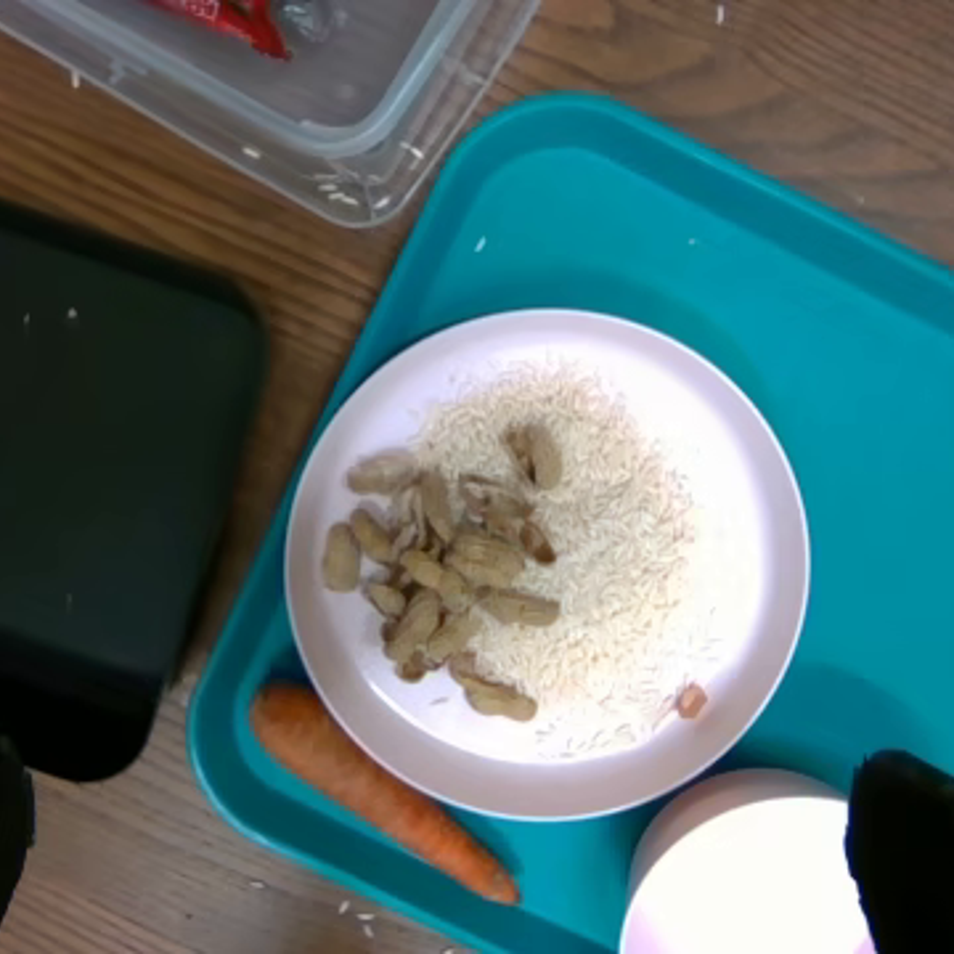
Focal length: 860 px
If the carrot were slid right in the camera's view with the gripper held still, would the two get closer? Yes
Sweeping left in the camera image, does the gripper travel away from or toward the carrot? Toward
